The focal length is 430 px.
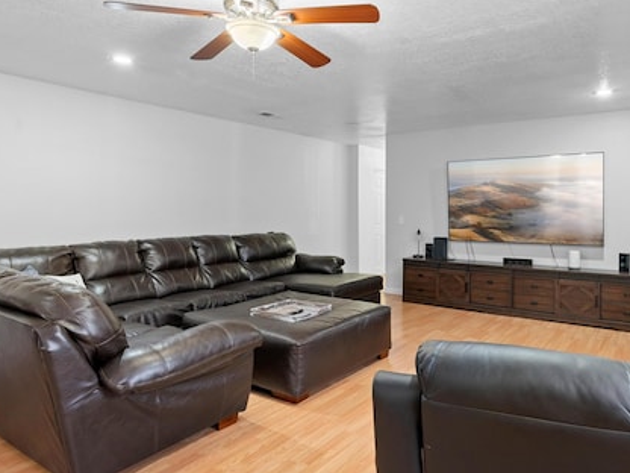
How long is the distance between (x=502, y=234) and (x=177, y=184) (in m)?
4.11

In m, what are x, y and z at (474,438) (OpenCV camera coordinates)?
(0.39, 0.48, 1.02)

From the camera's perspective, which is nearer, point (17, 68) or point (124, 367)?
point (124, 367)

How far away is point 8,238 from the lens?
4.11 metres

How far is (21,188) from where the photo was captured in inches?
164

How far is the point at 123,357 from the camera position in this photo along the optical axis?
2123 mm

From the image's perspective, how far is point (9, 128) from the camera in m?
4.06

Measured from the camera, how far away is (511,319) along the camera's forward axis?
16.2ft

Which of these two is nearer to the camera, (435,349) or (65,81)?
(435,349)

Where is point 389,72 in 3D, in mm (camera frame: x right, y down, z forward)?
(637, -1372, 3476)

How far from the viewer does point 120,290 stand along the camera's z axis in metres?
4.18

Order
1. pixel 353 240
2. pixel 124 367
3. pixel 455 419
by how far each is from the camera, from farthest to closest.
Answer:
pixel 353 240 → pixel 124 367 → pixel 455 419

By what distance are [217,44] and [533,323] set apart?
434 cm

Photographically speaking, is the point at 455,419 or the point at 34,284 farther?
the point at 34,284

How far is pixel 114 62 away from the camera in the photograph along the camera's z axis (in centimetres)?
358

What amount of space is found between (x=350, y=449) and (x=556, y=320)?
11.4ft

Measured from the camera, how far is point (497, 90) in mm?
3924

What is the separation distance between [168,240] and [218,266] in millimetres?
599

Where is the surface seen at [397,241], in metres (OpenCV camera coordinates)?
(1.31, 0.08, 6.60)

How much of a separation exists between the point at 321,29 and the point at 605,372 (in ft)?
8.23

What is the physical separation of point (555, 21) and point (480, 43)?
0.50m

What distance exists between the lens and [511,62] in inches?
124

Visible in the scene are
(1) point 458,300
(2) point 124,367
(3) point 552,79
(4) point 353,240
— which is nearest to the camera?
(2) point 124,367
